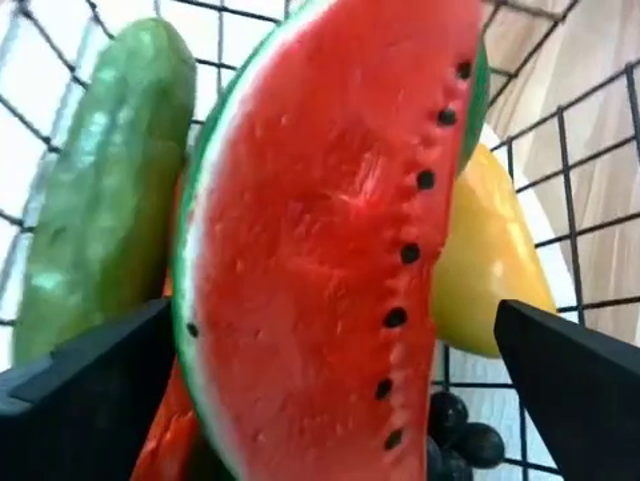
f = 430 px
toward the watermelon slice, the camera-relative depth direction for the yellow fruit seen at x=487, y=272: closer
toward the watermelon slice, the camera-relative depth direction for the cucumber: closer
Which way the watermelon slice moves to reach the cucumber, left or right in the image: left.
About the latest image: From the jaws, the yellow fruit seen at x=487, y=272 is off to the right as seen in the photo.
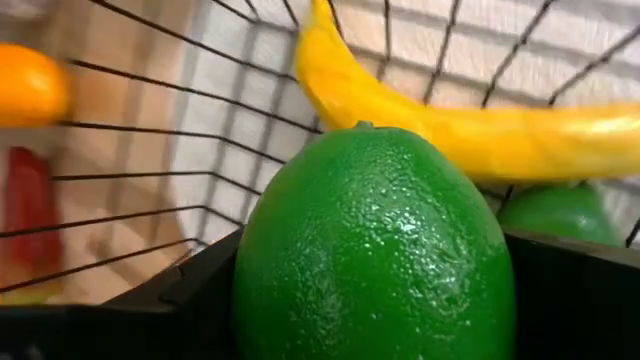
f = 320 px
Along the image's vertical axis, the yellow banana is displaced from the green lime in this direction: up.
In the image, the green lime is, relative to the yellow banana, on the right.
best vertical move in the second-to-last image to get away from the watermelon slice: down
